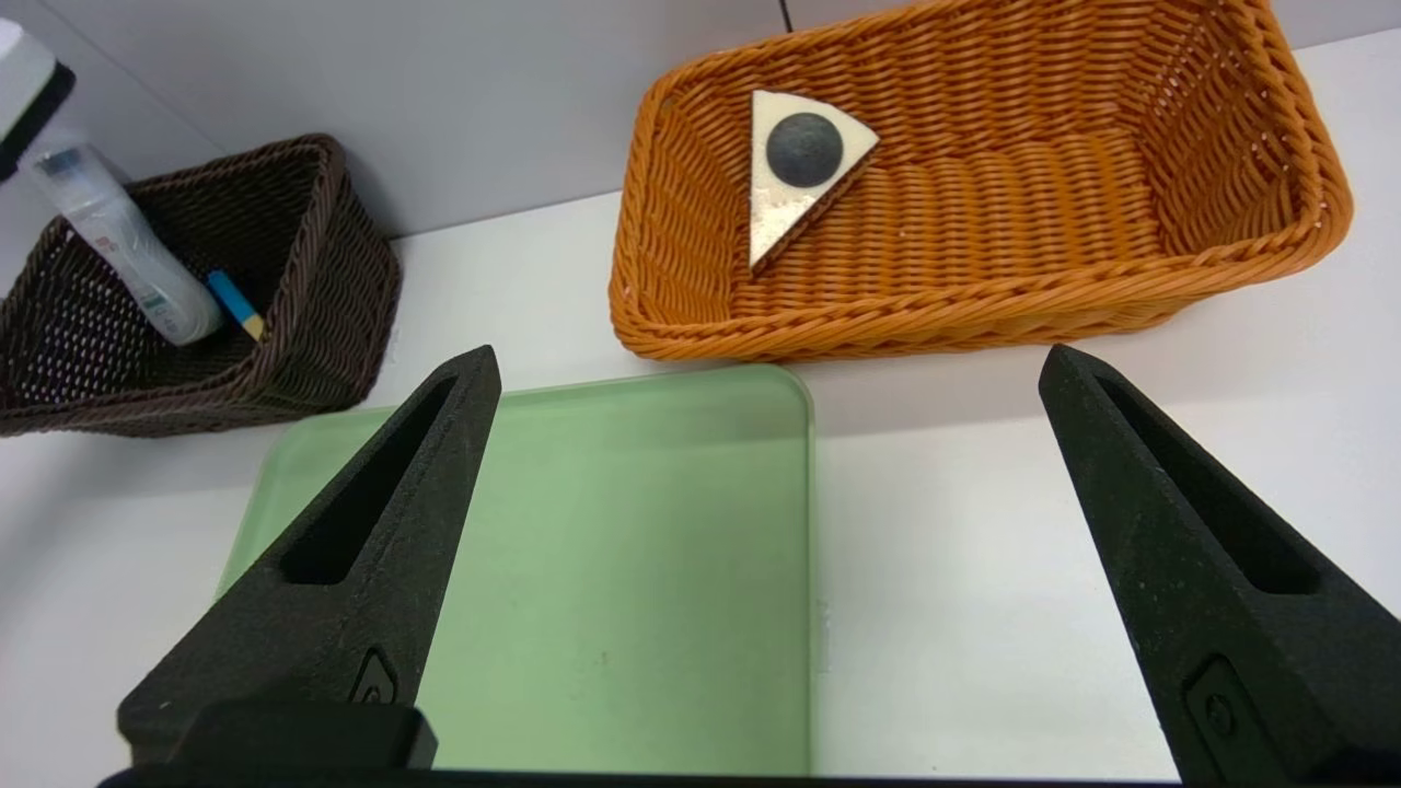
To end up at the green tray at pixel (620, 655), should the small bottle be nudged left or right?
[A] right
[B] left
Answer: A
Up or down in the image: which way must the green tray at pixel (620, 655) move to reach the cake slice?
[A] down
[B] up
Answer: B
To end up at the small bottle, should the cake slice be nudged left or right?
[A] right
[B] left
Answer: B
